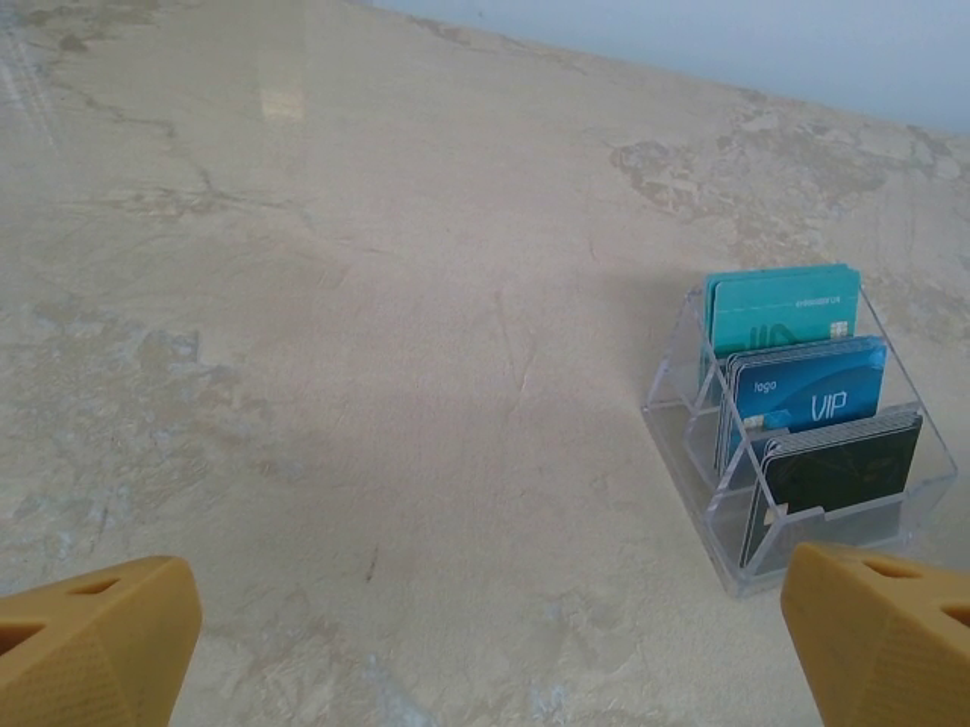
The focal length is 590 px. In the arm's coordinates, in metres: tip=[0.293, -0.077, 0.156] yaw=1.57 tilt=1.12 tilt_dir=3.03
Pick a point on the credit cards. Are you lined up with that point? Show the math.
Credit cards: pixel (801, 391)
Spot straight below the gripper: (392, 699)
Gap right in the image ≈ 0.161 m
Gap up in the image ≈ 0.116 m
Image right, in the arm's axes = (cos(yaw), sin(yaw)) = (cos(1.57), sin(1.57)) = (0.001, 1.000)
Image up, in the arm's axes = (-sin(yaw), cos(yaw)) = (-1.000, 0.001)
Move = gap right × image right + gap up × image up = 0.161 × (0.001, 1.000) + 0.116 × (-1.000, 0.001) = (-0.116, 0.161) m
Target = tip + move = (0.293, -0.077) + (-0.116, 0.161) = (0.177, 0.084) m
Distance to move = √((-0.116)² + 0.161²) = 0.198 m
Lined up (within 0.02 m)? 0.198 ≥ 0.02, so no
